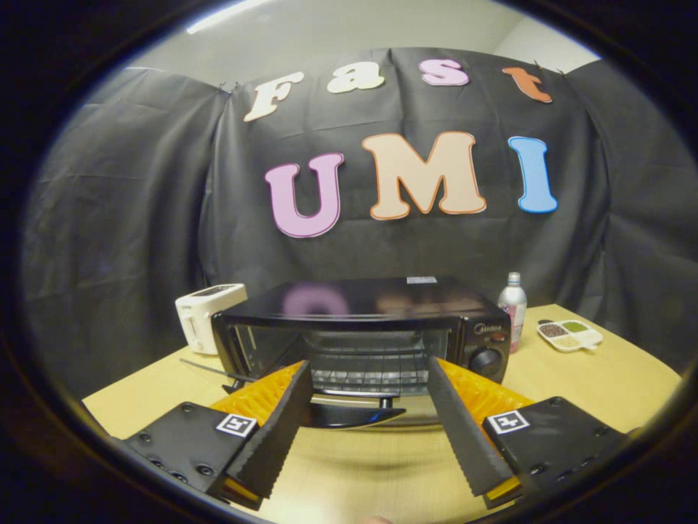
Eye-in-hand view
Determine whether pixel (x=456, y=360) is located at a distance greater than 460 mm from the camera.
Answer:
No.
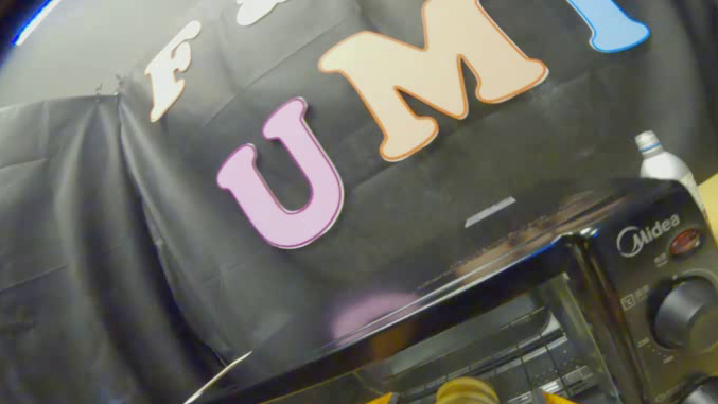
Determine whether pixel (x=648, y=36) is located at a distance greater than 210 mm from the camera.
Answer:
Yes.
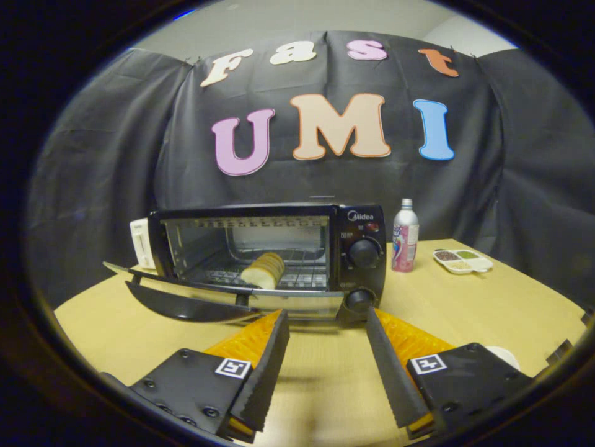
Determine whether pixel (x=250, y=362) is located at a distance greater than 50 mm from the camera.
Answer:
Yes.
